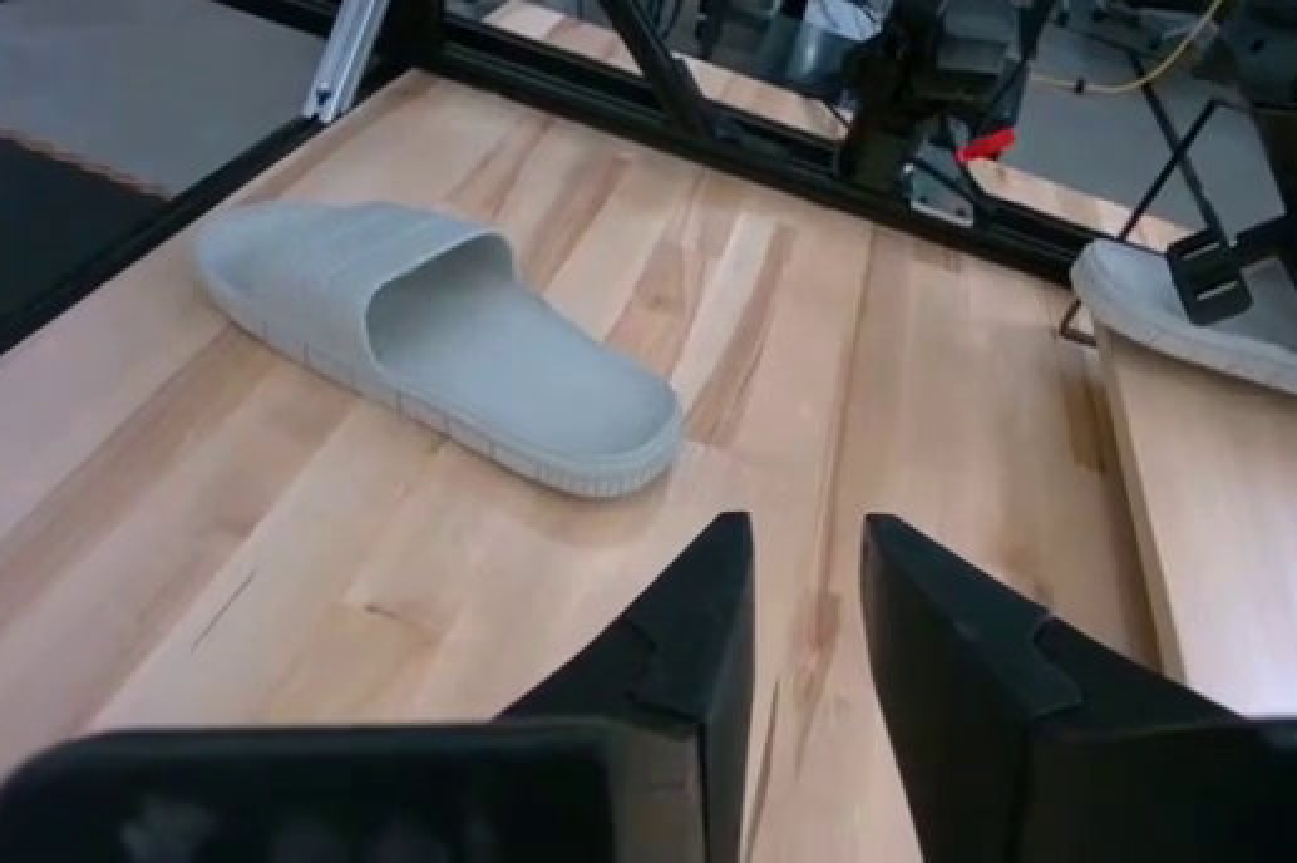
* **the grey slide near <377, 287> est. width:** 9.9 centimeters.
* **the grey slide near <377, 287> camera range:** 35.1 centimeters.
